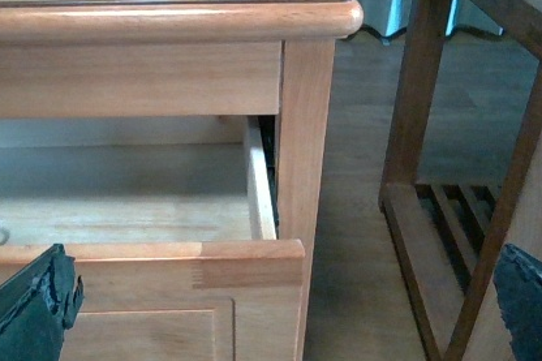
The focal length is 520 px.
### how far forward along the tool axis is the drawer at 158,205 relative to the finger tips
(Unit: centimeters)
About 31.4 centimeters

### Tell me if the drawer at 158,205 is further right than the fingers. Write 1 for yes and 0 for no.
0

